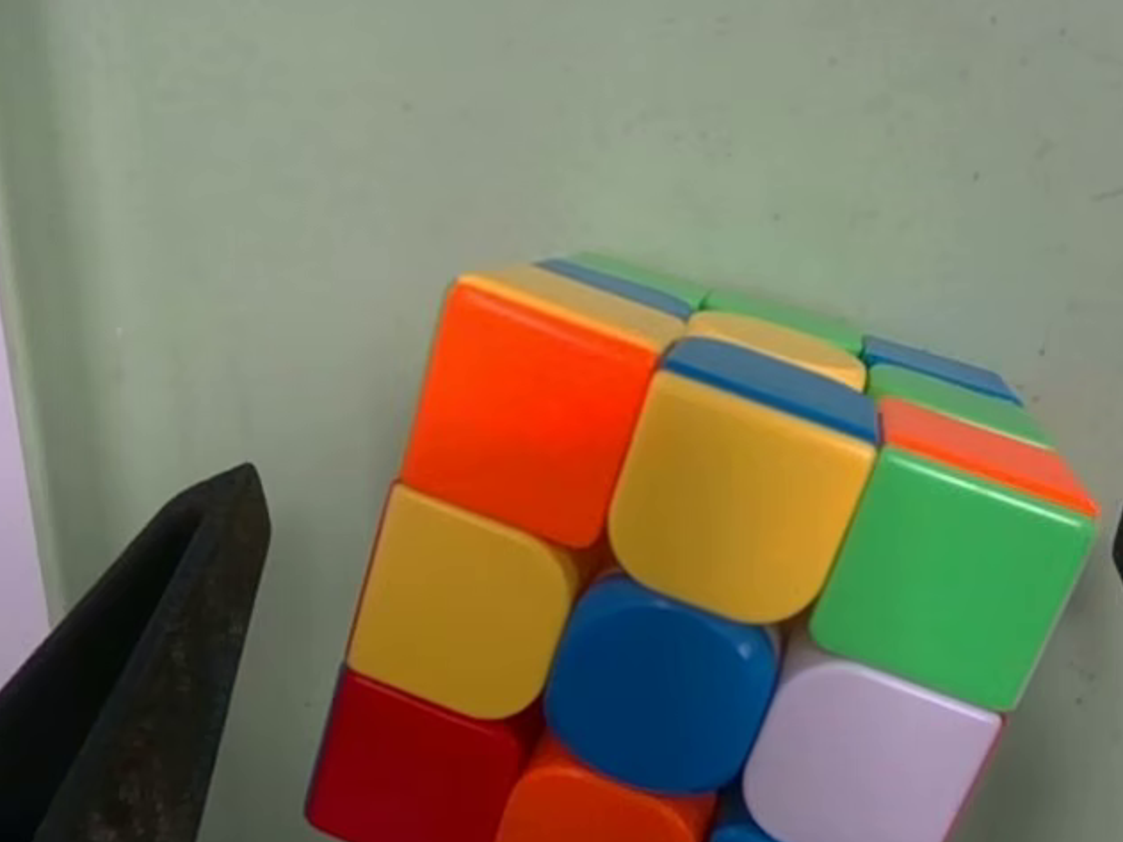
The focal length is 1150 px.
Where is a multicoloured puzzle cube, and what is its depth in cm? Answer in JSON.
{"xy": [732, 547], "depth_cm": 9.4}
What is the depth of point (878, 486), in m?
0.090
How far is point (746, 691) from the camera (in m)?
0.098
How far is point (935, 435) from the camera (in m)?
0.095
